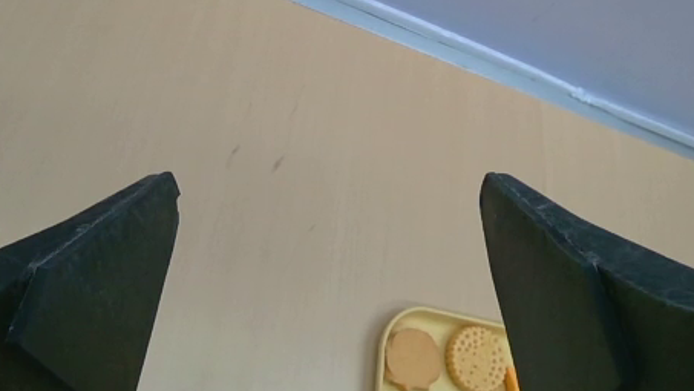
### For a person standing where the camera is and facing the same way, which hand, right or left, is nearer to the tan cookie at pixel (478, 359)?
right

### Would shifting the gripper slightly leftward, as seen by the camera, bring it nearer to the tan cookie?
no

